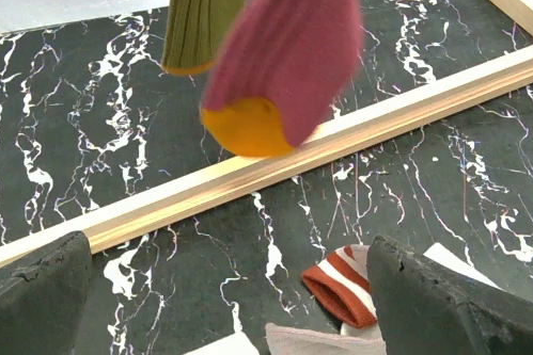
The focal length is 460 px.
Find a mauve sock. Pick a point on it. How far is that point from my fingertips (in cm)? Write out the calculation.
Where the fingertips would meet: at (227, 244), depth ≈ 14.9 cm
Mauve sock: at (288, 57), depth ≈ 23.9 cm
Ahead = object depth − fingertip depth = 23.9 − 14.9 = 9.0 cm
Right of the fingertips ≈ 3.0 cm
Down from the fingertips ≈ -8.6 cm
Straight-line distance = √(ahead² + right² + down²) = √(9.0² + 3.0² + (-8.6)²) = 12.8 cm
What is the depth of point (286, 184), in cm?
40.6
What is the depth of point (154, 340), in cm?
34.5
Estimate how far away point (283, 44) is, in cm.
23.3
